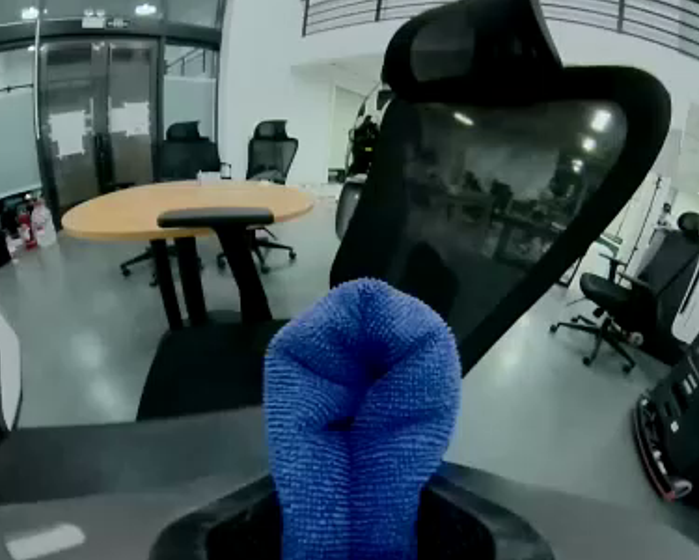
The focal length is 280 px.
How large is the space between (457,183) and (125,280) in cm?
252.6

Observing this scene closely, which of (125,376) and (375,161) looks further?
(125,376)

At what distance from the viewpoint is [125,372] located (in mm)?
1187

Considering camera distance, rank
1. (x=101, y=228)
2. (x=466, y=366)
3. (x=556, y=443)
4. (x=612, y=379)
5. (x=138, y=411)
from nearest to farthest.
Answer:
(x=466, y=366), (x=138, y=411), (x=101, y=228), (x=556, y=443), (x=612, y=379)

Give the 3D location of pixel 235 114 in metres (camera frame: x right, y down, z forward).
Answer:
(-1.855, -2.746, 4.224)

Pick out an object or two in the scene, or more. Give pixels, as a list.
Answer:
- folded blue cloth [353,467]

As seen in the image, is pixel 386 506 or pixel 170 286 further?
pixel 170 286

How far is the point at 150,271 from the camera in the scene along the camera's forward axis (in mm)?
2127

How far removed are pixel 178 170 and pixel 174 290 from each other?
4.560 feet

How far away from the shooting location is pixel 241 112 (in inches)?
168.28

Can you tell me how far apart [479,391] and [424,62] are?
54.71 inches

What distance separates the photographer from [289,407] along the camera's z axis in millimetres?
65

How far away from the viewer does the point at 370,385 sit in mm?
73

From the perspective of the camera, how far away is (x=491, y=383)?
133.7 centimetres

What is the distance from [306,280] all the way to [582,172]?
2.176 meters

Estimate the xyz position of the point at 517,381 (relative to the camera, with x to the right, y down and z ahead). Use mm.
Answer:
(942, 550, 1360)

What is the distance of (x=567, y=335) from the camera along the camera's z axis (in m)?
1.835

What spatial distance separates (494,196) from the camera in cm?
29.9
